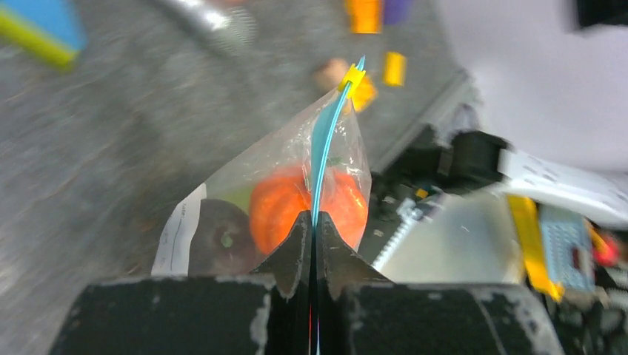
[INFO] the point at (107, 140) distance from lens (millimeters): 274
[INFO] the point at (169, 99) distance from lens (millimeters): 307
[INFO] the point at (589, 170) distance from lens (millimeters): 654
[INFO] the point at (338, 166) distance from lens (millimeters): 192
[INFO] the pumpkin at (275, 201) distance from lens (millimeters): 178
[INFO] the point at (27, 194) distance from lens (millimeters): 242
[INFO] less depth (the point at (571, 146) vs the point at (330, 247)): point at (330, 247)
